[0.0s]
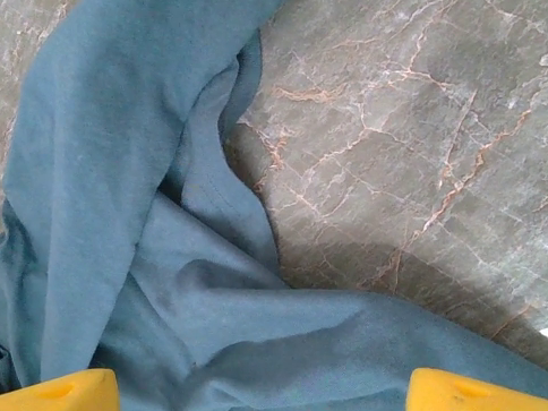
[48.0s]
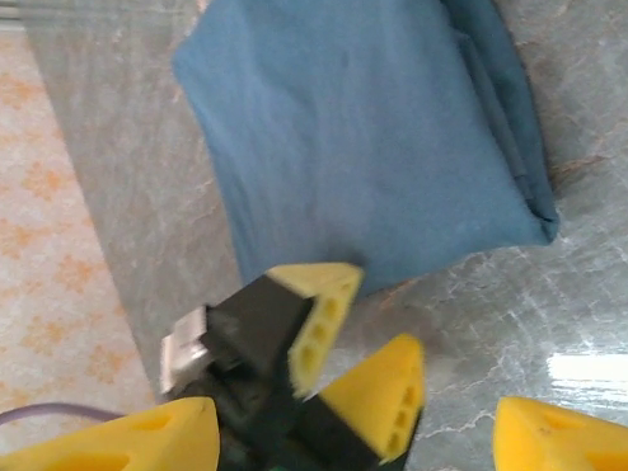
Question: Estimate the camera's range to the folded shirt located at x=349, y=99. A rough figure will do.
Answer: 254 mm

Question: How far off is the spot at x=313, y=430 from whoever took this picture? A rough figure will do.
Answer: 252 mm

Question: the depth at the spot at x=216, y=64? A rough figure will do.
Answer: 342 mm

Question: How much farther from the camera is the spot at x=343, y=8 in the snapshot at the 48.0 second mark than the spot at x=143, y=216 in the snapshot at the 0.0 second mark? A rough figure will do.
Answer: 43 mm

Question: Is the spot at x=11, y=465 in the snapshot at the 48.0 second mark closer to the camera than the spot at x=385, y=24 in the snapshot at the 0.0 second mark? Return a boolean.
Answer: true

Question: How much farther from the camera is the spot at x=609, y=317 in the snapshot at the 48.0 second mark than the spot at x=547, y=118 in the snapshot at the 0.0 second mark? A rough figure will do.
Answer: 47 mm

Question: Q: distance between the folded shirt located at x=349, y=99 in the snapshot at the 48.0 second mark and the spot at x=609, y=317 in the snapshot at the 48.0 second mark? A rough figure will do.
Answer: 158 mm

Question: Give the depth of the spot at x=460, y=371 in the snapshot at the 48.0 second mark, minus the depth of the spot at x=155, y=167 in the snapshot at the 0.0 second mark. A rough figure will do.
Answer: 75 mm

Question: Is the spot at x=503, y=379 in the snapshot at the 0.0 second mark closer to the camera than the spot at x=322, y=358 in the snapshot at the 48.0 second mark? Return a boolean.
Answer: true

